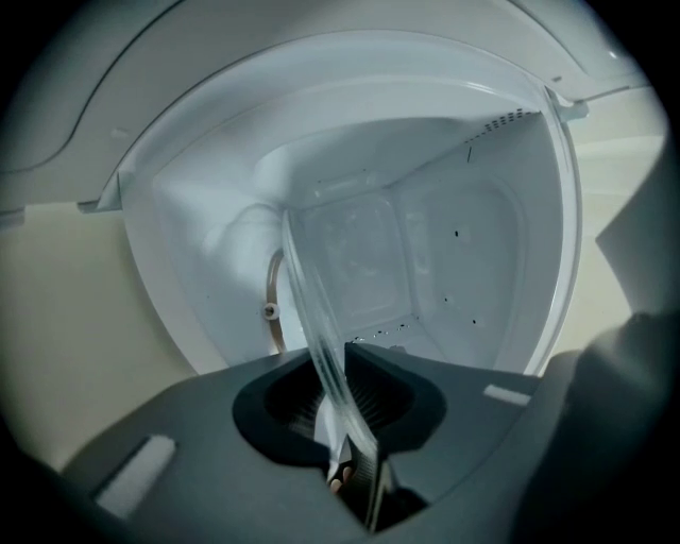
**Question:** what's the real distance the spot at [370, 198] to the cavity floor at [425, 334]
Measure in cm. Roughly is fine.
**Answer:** 28 centimeters

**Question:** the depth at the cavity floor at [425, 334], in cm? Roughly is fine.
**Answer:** 28 centimeters

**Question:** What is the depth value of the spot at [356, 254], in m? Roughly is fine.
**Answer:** 0.31 meters

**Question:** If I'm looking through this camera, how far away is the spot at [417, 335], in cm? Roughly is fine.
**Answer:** 28 centimeters

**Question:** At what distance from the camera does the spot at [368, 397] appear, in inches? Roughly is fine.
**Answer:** 3 inches

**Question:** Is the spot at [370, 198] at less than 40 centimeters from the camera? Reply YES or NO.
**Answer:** YES

